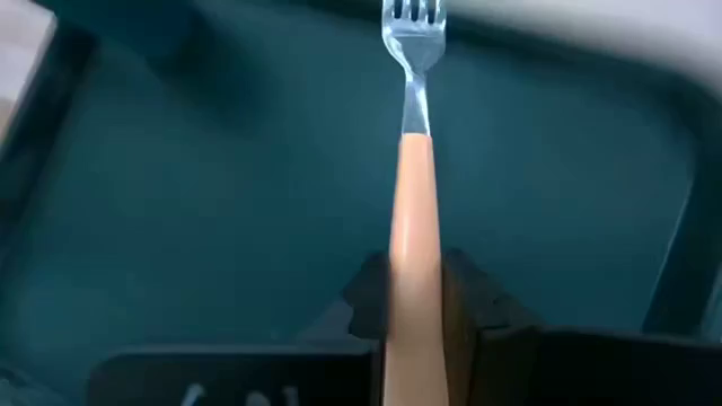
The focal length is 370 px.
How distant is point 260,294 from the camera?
0.226 meters

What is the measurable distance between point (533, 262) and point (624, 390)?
176 mm

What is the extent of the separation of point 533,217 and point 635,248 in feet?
0.172

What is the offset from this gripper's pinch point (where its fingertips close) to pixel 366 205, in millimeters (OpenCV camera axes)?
(-10, -18, 110)

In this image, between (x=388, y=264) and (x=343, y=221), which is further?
(x=343, y=221)

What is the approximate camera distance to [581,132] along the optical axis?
0.655 feet

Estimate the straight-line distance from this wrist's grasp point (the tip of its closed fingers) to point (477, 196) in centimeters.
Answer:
11.4

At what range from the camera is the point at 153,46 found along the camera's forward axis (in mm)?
257

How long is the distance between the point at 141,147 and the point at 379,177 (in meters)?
0.174

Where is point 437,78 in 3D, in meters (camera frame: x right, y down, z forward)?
(0.043, -0.077, 0.220)

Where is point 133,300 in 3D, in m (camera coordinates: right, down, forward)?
(-0.156, 0.064, 0.244)

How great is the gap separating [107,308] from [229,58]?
0.628 ft

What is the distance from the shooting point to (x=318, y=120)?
232 mm

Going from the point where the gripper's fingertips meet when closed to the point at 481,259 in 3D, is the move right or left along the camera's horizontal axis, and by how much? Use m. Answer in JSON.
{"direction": "right", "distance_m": 0.054}

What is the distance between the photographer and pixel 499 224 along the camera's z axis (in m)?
0.203

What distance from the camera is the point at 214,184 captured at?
0.793 ft

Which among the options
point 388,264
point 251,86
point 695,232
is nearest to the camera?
point 388,264

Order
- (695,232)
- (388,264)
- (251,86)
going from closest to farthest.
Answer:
(388,264)
(695,232)
(251,86)

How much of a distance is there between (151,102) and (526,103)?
252mm

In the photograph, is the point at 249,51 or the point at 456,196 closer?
the point at 456,196

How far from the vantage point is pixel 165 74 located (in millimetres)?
261

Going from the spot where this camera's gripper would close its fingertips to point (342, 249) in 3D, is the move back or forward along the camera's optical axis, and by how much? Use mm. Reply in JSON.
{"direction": "forward", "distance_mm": 110}

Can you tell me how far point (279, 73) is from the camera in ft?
0.795

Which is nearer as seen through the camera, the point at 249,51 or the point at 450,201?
the point at 450,201

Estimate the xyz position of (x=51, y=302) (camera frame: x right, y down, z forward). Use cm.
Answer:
(-22.4, 6.9, 25.7)

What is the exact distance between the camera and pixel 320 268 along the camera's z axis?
8.68 inches

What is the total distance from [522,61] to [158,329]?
11.13 inches
